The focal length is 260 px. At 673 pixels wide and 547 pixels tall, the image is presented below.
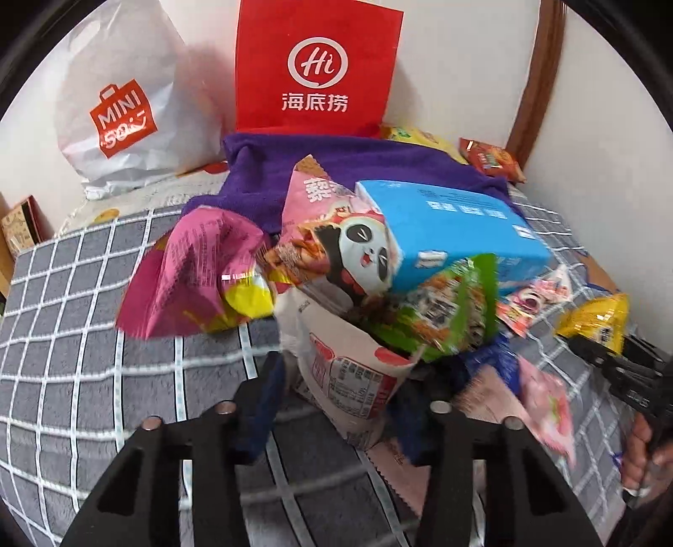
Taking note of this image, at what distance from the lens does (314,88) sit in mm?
283

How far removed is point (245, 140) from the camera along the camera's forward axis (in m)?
0.294

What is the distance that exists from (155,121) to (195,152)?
0.272 ft

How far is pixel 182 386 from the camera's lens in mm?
116

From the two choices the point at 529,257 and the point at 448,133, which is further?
the point at 448,133

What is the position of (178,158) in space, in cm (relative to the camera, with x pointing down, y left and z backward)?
(-18.4, 21.0, -27.6)

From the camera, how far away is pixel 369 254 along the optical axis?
0.387ft

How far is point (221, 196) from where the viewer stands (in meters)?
0.182

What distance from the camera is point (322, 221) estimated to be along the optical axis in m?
0.112

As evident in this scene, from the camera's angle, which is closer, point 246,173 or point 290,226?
point 290,226

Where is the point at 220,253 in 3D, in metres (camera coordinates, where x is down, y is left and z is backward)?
(-0.019, 0.055, -0.119)

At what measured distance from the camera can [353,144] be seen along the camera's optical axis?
34.6 cm

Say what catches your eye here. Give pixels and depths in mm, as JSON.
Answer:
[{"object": "green packet", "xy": [450, 312], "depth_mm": 115}, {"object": "panda packet", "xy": [358, 253], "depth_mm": 113}, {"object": "white snack packet", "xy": [349, 379], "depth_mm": 85}, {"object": "blue tissue pack", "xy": [454, 227], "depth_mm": 146}]

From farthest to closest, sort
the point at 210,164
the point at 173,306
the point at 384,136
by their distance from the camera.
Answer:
the point at 384,136
the point at 210,164
the point at 173,306

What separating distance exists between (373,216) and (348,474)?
0.406ft

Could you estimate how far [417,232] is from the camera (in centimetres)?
13.7

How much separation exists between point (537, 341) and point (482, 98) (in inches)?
23.48

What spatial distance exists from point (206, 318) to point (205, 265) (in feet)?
0.104
